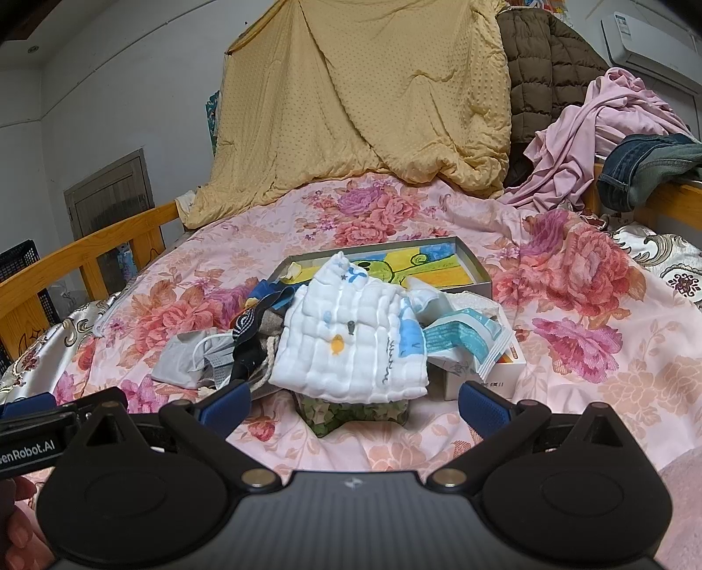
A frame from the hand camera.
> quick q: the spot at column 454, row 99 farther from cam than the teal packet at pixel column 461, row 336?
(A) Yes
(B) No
A
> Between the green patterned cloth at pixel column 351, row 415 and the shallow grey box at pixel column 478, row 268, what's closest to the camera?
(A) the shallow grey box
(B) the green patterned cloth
B
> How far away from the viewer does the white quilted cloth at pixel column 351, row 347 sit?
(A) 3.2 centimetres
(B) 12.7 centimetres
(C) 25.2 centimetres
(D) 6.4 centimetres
C
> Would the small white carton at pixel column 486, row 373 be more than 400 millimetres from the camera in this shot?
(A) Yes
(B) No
B
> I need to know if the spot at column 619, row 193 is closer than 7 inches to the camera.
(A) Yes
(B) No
B
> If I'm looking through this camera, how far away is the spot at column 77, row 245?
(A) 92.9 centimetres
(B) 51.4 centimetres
B
